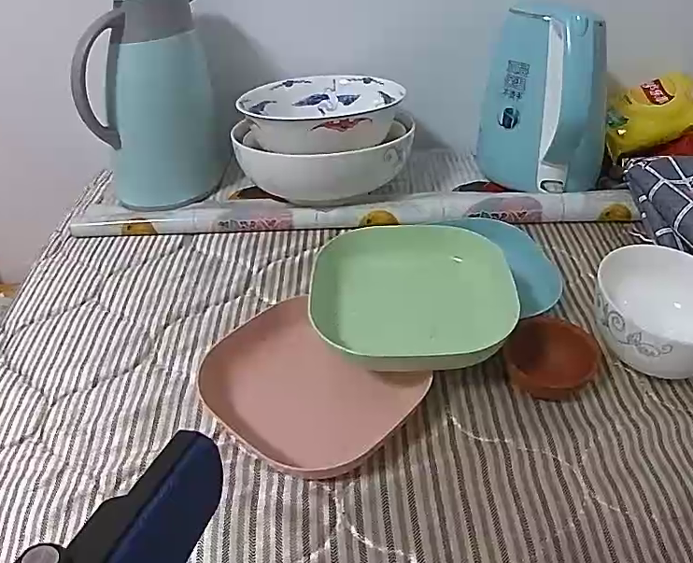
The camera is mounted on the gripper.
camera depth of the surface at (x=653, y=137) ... 60 centimeters
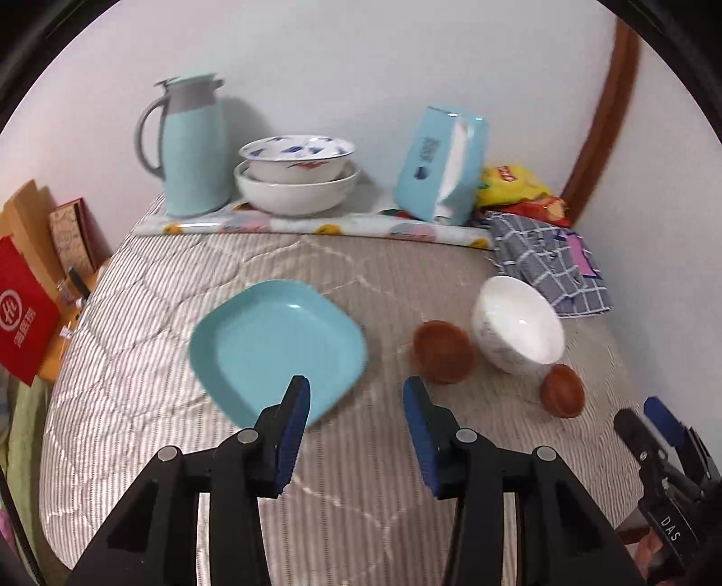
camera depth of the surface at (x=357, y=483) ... 20 centimeters
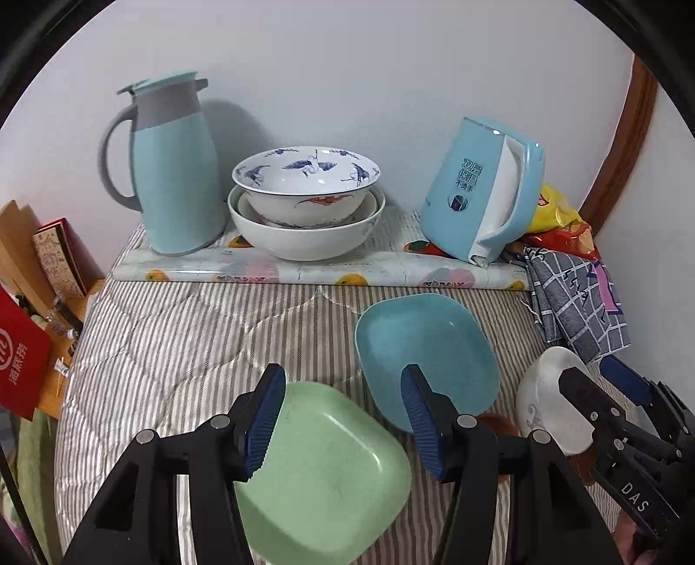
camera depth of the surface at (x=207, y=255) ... 31 centimeters
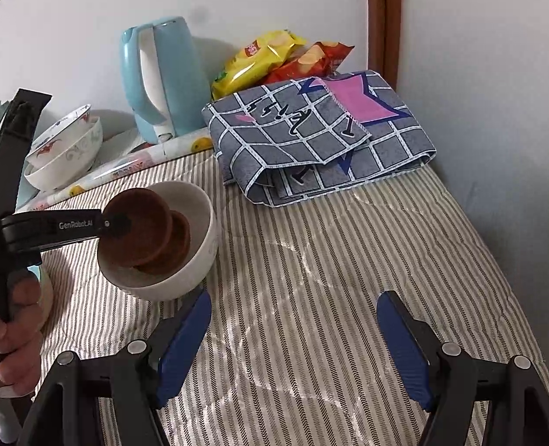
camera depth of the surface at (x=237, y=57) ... 42 centimeters
